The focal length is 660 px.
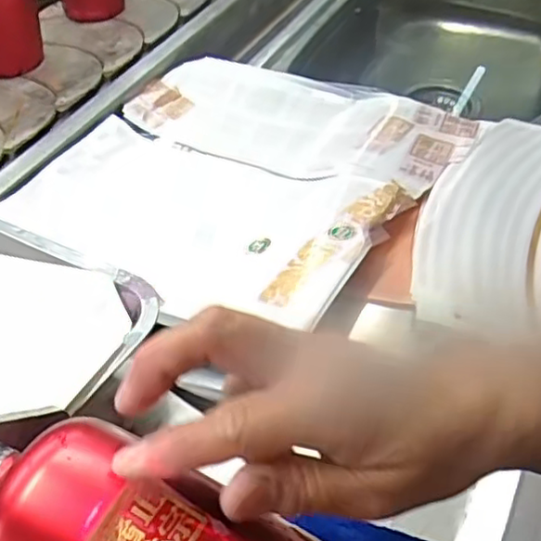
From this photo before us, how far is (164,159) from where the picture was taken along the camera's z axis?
25.39 inches

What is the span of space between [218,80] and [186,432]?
554mm

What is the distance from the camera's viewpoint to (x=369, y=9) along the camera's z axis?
3.121ft

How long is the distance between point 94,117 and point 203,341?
1.545ft

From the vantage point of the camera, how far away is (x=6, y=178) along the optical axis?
572 millimetres

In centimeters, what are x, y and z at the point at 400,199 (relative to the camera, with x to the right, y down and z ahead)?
(10.3, -5.6, 53.7)

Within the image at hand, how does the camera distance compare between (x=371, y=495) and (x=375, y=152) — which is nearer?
(x=371, y=495)

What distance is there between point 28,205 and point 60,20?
329mm

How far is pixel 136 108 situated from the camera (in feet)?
2.215

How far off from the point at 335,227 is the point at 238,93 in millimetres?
254

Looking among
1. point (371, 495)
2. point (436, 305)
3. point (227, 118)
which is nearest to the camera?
point (371, 495)

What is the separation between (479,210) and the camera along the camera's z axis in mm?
526

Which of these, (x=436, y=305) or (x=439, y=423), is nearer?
(x=439, y=423)

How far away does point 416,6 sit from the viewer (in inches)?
39.49

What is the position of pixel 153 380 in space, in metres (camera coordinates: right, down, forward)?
(-0.042, 0.040, 0.235)

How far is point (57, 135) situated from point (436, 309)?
1.271 ft

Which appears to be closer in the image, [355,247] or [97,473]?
[97,473]

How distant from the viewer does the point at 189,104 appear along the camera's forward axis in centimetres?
69.1

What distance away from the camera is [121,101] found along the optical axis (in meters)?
0.673

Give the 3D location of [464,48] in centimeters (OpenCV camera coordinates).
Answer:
(26.1, -29.9, 92.3)

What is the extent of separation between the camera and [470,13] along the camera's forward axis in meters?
1.012

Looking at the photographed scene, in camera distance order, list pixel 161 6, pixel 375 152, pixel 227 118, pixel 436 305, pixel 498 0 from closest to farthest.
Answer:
pixel 436 305
pixel 375 152
pixel 227 118
pixel 161 6
pixel 498 0

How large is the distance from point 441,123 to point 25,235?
378mm
